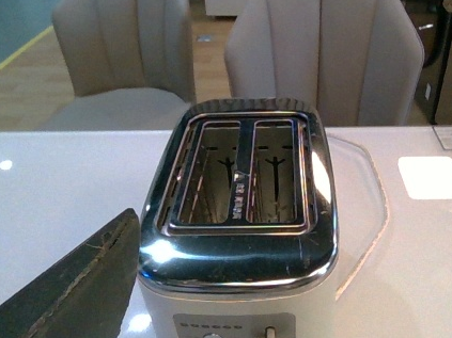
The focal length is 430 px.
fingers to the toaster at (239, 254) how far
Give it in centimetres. 20.3 cm
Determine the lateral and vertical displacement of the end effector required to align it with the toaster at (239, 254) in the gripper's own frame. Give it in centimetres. left 3.5 cm; down 14.8 cm
